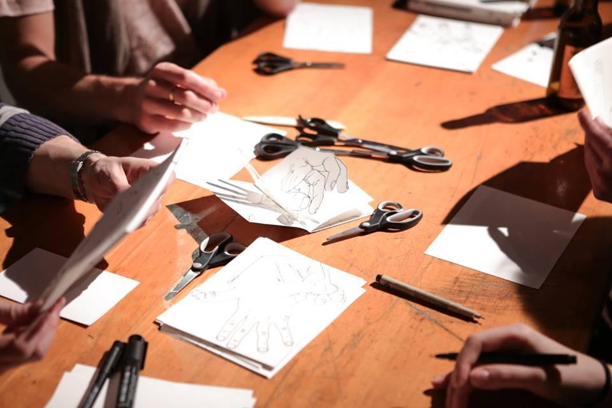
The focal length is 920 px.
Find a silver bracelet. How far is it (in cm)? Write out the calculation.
Location: (77, 174)
Edges: (77, 199), (81, 154)
Size in pixels = sqrt((81 - 77)^2 + (199 - 154)^2) = 45 px
Physical size ≈ 5.8 cm
Distance from the camera = focal length * physical size / size in pixels = 920 * 5.8 / 45 = 118.6 cm
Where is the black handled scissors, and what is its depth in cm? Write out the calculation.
Location: (384, 220)
Edges: (327, 237), (420, 210)
Size in pixels = sqrt((420 - 327)^2 + (237 - 210)^2) = 97 px
Physical size ≈ 12.3 cm
Distance from the camera = focal length * physical size / size in pixels = 920 * 12.3 / 97 = 116.7 cm
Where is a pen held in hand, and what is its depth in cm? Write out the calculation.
Location: (517, 357)
Edges: (435, 356), (575, 360)
Size in pixels = sqrt((575 - 435)^2 + (360 - 356)^2) = 140 px
Physical size ≈ 14.4 cm
Distance from the camera = focal length * physical size / size in pixels = 920 * 14.4 / 140 = 94.6 cm
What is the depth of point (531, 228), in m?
1.17
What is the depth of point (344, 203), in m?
1.19
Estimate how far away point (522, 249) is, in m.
1.13
